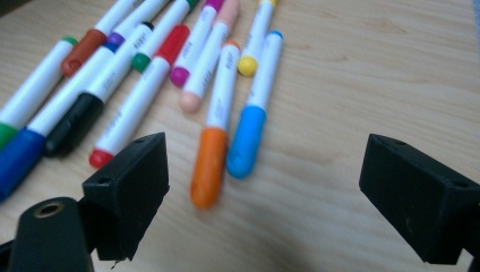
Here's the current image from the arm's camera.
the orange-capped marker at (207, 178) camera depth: 13.4 cm
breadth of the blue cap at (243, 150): 1.5 cm
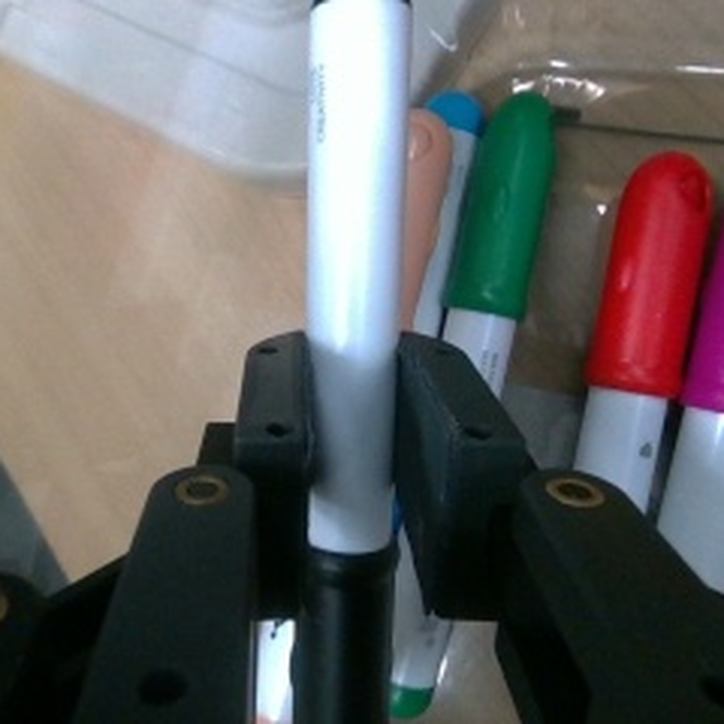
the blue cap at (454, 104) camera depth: 14.5 cm
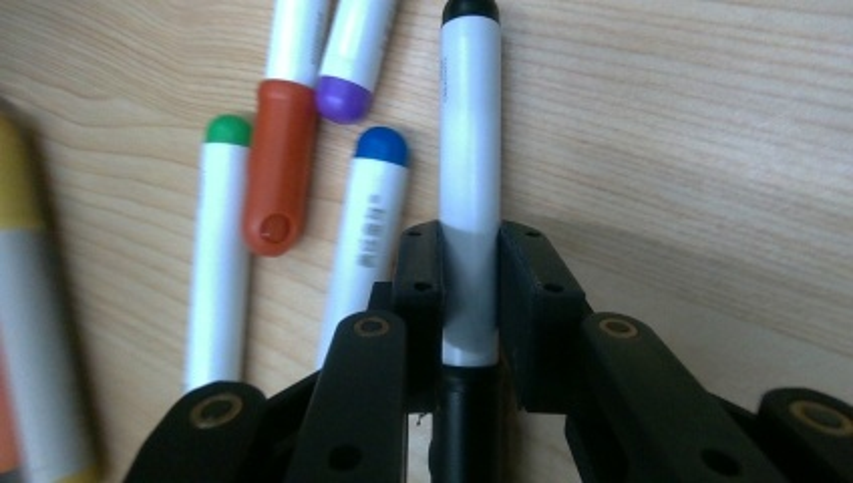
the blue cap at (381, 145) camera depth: 11.1 cm
